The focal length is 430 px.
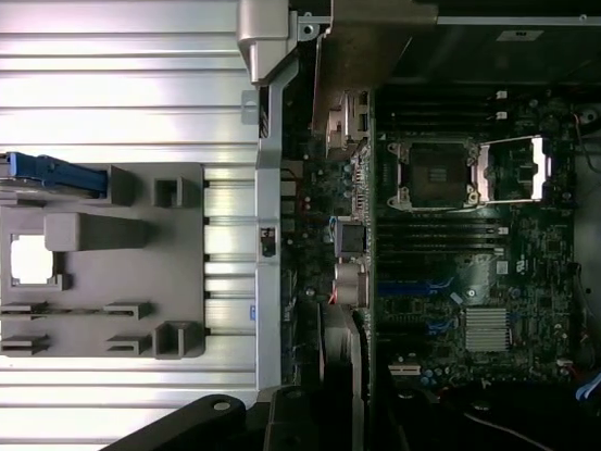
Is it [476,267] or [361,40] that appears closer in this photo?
[361,40]

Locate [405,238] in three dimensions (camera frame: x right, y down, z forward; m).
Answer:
(0.108, 0.013, 0.434)

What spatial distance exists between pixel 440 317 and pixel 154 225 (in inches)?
12.43

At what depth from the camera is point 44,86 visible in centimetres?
47.8

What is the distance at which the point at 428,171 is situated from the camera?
43.5cm

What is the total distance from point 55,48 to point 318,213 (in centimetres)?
33.9

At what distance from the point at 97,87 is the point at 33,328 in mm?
269

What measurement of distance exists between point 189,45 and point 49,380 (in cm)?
39.7

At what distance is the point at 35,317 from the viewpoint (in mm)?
445

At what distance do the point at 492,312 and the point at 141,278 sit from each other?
0.370m

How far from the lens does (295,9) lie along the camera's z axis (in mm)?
295

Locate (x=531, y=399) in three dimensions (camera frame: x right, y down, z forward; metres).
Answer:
(0.221, 0.166, 0.391)

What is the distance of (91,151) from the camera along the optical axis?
47.4cm

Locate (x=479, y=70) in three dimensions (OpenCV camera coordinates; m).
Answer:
(0.170, -0.147, 0.400)

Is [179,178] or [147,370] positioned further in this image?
[147,370]

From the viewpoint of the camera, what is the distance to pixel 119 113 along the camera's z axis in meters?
0.473

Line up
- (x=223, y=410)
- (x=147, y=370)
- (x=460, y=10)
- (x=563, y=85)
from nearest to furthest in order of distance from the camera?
(x=223, y=410) → (x=460, y=10) → (x=563, y=85) → (x=147, y=370)

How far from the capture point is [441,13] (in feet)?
0.960

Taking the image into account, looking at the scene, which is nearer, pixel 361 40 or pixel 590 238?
pixel 361 40

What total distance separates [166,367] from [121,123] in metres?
0.270

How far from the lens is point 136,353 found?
0.435m

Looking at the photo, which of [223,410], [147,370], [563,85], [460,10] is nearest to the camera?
[223,410]

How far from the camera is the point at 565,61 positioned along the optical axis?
0.368 meters
